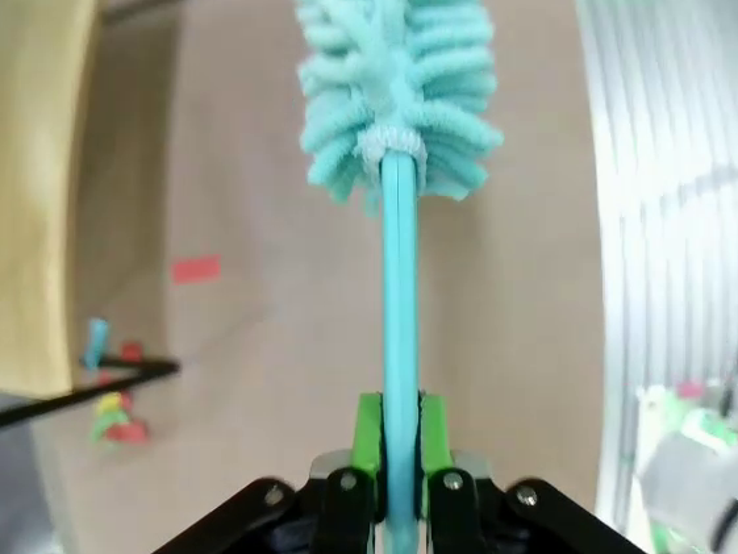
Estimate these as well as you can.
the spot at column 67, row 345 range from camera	11.1 in
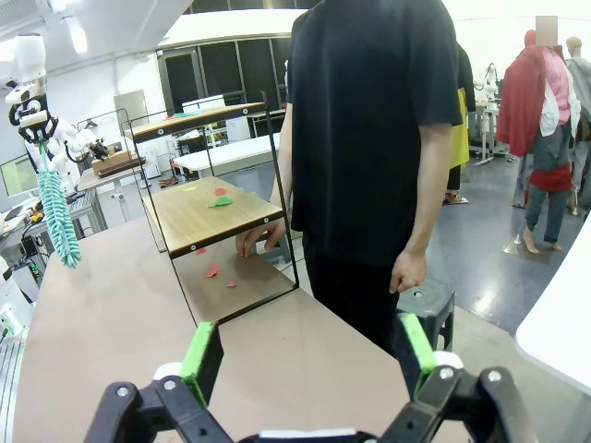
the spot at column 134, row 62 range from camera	194.1 in
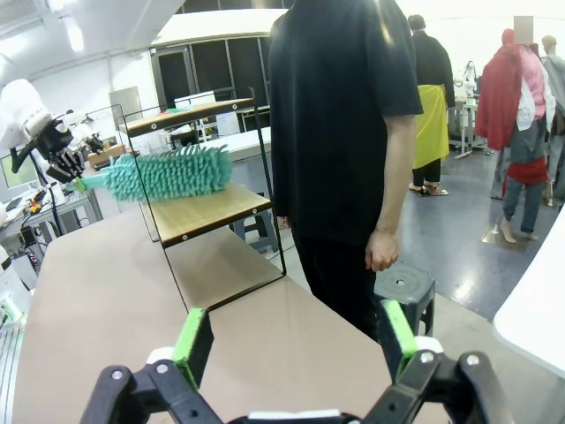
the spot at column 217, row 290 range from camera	24.3 in
